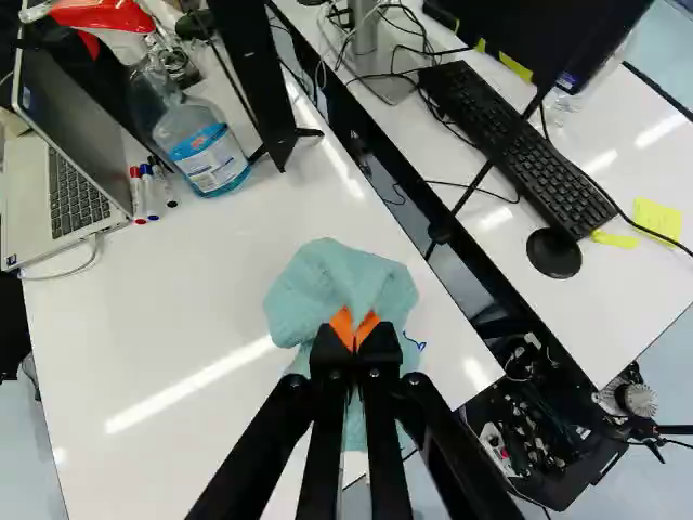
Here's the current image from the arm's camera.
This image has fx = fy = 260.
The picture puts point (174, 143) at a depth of 35.9 centimeters.
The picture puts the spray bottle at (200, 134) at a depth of 36.4 centimeters.
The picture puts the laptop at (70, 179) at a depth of 46.4 centimeters.
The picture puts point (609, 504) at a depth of 93.7 centimeters.
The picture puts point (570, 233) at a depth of 40.2 centimeters.
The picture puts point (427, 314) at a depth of 39.4 centimeters.
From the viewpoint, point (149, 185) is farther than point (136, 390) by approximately 10.0 centimeters.
